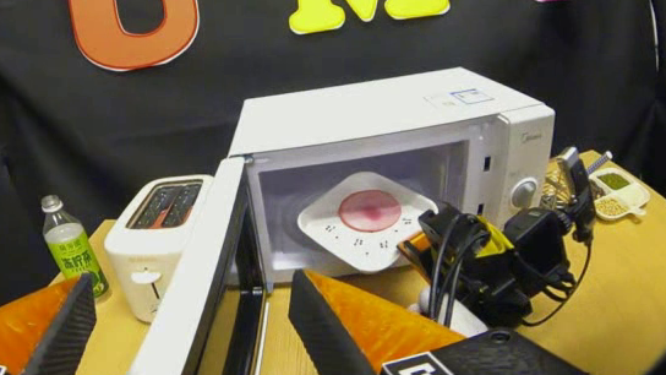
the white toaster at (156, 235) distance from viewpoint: 0.41 metres
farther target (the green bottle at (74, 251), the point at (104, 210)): The point at (104, 210)
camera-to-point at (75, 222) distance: 0.44 metres
